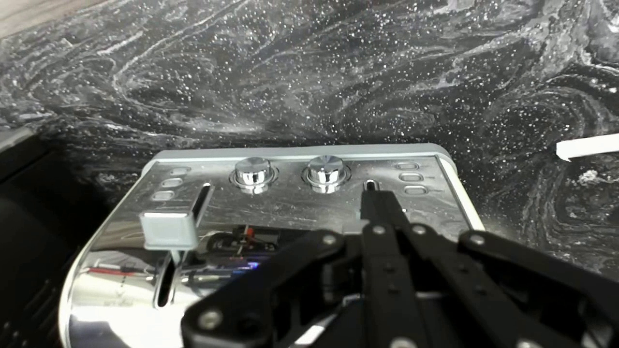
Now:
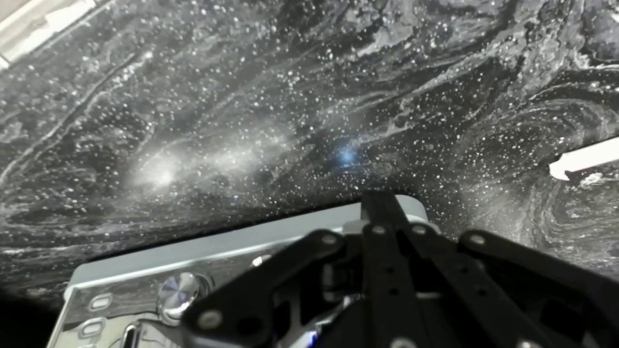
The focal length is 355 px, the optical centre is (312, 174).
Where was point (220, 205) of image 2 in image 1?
[293, 122]
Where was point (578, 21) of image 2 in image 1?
[585, 24]
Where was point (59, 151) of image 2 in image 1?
[200, 38]
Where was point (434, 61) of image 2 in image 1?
[483, 31]
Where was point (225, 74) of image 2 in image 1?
[340, 5]
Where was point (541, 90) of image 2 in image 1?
[555, 75]
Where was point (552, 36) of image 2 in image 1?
[566, 32]
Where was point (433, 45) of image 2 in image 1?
[485, 18]
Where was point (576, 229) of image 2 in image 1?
[573, 232]
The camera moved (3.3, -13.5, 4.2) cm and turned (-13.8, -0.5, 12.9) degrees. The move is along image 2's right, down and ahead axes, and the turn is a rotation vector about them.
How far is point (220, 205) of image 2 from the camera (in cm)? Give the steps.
In image 1: (293, 122)
Lens distortion: small
Without the rotation = (293, 122) rotated by (13.8, 0.5, -12.9) degrees = (273, 36)
Disparity in y = 36 - 205 = -169 px
Pixels from centre = 36 - 174 = -138 px
Depth = (focal length * move down - pixels from centre * move ahead) / disparity = (355 * (-13.5) - (-138) * 4.2) / (-169) = (-4792.5 - (-579.6)) / (-169) = -4212.9 / (-169) = 24.9 cm
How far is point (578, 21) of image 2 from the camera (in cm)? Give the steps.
In image 1: (585, 24)
Lens distortion: small
Without the rotation = (585, 24) rotated by (13.8, 0.5, -12.9) degrees = (580, -165)
Disparity in y = -165 - 21 = -186 px
Pixels from centre = -165 - 174 = -339 px
Depth = (focal length * move down - pixels from centre * move ahead) / disparity = (355 * (-13.5) - (-339) * 4.2) / (-186) = (-4792.5 - (-1423.8)) / (-186) = -3368.7 / (-186) = 18.1 cm
